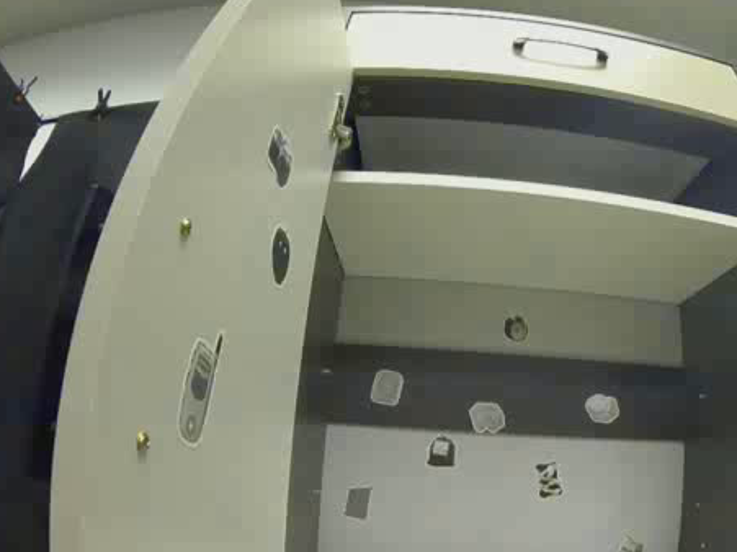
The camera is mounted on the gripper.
* **the spot at x=479, y=160 observed depth:** 71 centimetres
* **camera range to the spot at x=296, y=213:** 38 centimetres
* **more distant of the spot at x=515, y=391 / the spot at x=721, y=257:** the spot at x=515, y=391
* **lens-to-spot at x=399, y=53 distance:** 59 centimetres
* **depth reading for the spot at x=370, y=381:** 64 centimetres
* **viewer distance to the spot at x=38, y=363:** 90 centimetres
